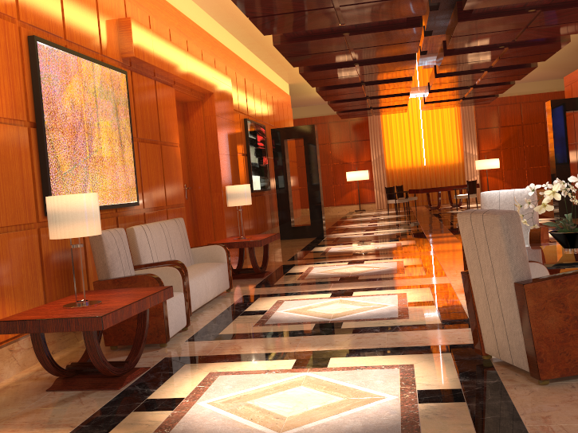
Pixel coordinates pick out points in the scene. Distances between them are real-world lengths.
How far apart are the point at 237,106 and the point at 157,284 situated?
8.16 m

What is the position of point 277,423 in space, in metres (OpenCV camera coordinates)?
(-0.06, 1.06, 3.62)

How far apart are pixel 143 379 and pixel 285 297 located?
312 cm

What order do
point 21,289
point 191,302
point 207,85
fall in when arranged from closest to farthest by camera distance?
point 21,289
point 191,302
point 207,85

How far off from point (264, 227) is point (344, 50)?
485cm

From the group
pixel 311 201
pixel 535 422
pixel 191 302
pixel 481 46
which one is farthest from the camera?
pixel 311 201

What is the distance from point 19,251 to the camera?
5213mm

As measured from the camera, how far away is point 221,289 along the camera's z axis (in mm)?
7875

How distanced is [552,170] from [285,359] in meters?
11.8

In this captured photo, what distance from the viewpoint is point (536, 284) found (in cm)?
382

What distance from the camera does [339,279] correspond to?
8678 millimetres

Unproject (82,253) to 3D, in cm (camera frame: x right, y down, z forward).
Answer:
(-185, 33, 626)

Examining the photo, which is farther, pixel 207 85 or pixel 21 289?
pixel 207 85

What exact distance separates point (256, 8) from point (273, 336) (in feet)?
13.6

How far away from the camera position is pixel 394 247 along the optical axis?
39.3 ft

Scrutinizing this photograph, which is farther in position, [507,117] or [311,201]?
[507,117]

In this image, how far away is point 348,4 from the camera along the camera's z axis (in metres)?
8.35

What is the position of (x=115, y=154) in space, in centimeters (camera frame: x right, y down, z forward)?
(-175, -63, 706)

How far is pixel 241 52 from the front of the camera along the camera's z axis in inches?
560

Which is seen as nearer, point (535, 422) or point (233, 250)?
point (535, 422)

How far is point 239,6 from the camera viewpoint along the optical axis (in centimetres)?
798

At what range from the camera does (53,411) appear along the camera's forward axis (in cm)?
414

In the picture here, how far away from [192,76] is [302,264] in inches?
127
